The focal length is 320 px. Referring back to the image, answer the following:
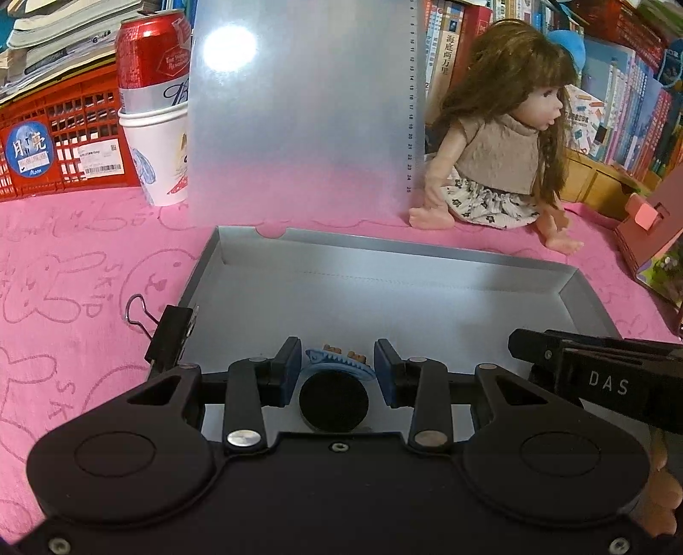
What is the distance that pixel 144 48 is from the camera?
162 millimetres

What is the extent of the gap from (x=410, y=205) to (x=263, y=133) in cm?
15.3

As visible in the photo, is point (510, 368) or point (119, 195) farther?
point (119, 195)

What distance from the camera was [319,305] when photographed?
0.201 metres

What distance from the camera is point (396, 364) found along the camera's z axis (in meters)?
0.106

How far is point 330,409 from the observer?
0.143 metres

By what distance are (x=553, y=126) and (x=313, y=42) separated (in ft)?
0.865

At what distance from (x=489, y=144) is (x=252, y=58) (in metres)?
0.244

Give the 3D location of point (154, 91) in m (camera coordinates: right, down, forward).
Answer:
(-0.147, -0.141, 0.192)

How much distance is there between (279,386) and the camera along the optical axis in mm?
94

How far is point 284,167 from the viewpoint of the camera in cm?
27.2

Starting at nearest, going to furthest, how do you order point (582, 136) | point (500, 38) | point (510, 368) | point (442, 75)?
1. point (510, 368)
2. point (500, 38)
3. point (442, 75)
4. point (582, 136)

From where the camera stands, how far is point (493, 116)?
264 millimetres

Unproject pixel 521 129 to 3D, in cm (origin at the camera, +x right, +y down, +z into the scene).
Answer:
(18.3, -14.0, 26.3)

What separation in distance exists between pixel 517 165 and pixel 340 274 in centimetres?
23.0

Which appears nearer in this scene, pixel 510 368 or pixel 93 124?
pixel 510 368

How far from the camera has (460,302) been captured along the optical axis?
21.8 cm

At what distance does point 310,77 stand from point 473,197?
208 mm

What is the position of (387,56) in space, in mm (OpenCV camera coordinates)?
(46, -203, 254)

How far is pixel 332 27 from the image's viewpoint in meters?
0.236

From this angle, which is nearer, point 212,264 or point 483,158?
point 212,264

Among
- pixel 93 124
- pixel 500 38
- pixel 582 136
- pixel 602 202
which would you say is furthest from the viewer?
pixel 602 202

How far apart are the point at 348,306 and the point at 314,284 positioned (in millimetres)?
28
